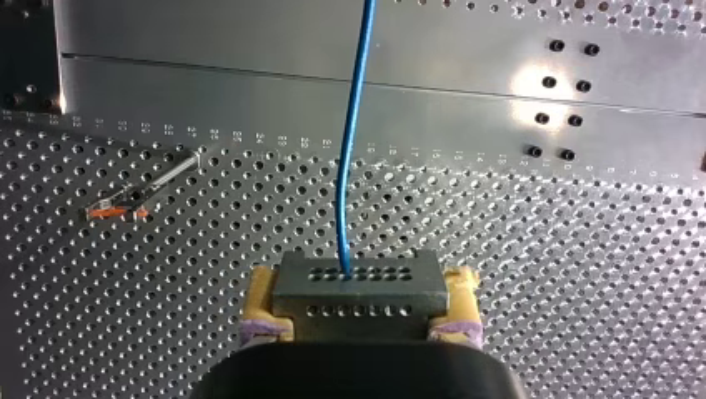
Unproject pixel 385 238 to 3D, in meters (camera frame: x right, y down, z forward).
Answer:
(0.029, 0.024, 0.481)

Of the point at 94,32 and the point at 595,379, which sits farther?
the point at 595,379

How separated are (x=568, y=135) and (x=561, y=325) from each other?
7.61 inches

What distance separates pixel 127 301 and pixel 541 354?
1.383 feet

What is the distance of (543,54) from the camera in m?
0.428

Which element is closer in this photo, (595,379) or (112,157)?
(112,157)

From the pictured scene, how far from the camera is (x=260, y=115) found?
441 millimetres

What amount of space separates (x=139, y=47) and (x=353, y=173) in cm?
21.0

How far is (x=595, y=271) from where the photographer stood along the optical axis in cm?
49.1

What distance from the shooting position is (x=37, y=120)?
44.0 centimetres

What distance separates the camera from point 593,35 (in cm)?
42.4

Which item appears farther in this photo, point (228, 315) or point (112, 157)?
point (228, 315)

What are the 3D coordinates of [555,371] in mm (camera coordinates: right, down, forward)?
(209, 165, 526)

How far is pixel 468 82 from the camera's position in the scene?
434mm

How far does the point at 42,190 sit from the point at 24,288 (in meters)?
0.106

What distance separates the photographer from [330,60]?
42.7 centimetres

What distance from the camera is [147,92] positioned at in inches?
17.09
